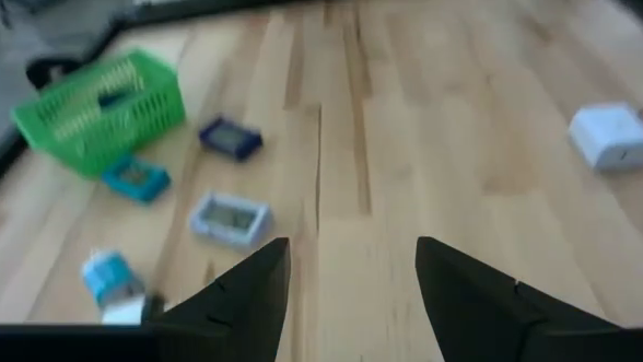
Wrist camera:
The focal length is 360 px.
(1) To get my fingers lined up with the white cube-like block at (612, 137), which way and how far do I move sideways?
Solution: Right by 20.0 centimetres.
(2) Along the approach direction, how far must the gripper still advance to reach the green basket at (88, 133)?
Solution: Around 23.7 centimetres.
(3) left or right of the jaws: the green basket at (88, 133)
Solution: Left.
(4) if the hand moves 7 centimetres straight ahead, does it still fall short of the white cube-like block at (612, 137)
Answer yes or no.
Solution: Yes.
